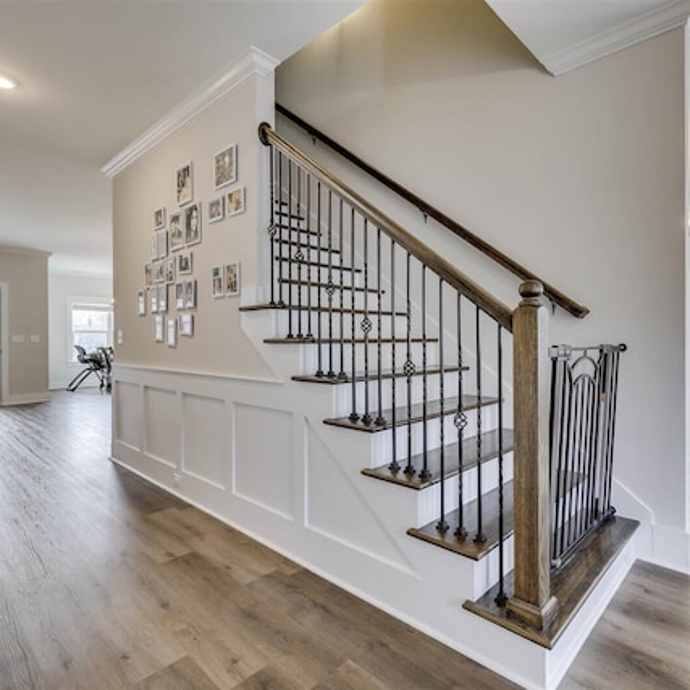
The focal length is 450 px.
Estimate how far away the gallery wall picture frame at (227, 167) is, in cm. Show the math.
Endpoints: (225, 148), (226, 186)
Actual size ~ 22.3 cm
Size in the image = sqrt((226 - 225)**2 + (186 - 148)**2) = 38 px
Distance = focal length * actual size / size in the image = 450 * 22.3 / 38 = 264.1 cm
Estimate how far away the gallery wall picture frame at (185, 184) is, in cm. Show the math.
Endpoints: (184, 164), (185, 204)
Actual size ~ 26.3 cm
Size in the image = sqrt((185 - 184)**2 + (204 - 164)**2) = 40 px
Distance = focal length * actual size / size in the image = 450 * 26.3 / 40 = 295.9 cm
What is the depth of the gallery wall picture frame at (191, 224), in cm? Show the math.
Endpoints: (192, 204), (193, 244)
Actual size ~ 26.2 cm
Size in the image = sqrt((193 - 192)**2 + (244 - 204)**2) = 40 px
Distance = focal length * actual size / size in the image = 450 * 26.2 / 40 = 294.8 cm
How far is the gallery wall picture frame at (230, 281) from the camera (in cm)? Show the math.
Endpoints: (231, 263), (232, 296)
Actual size ~ 18.6 cm
Size in the image = sqrt((232 - 231)**2 + (296 - 263)**2) = 33 px
Distance = focal length * actual size / size in the image = 450 * 18.6 / 33 = 253.6 cm
